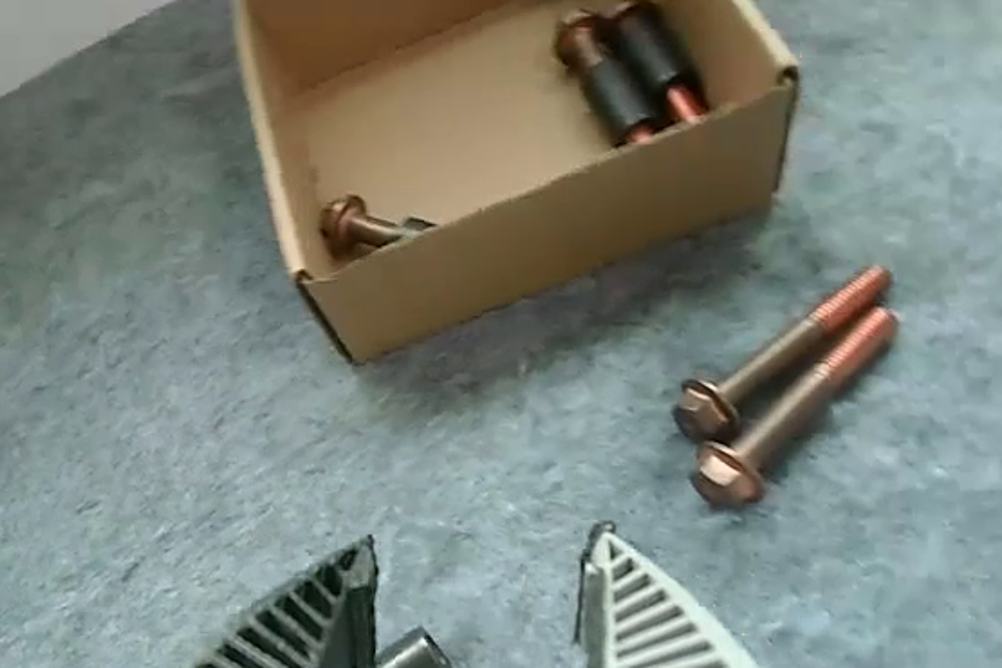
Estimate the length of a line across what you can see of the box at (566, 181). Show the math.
True span ≈ 16.1 cm
Endpoints: (266, 181), (780, 181)
Apparent span = 780 - 266 = 514 px
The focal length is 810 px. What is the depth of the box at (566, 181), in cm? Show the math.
Distance = focal length * true span / apparent span = 810 * 16.1 / 514 = 25.4 cm
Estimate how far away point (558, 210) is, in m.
0.242
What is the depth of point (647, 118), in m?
0.272
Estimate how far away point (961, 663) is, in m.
0.192
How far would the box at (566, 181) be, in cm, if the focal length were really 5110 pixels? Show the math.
Distance = focal length * true span / apparent span = 5110 * 16.1 / 514 = 160.1 cm
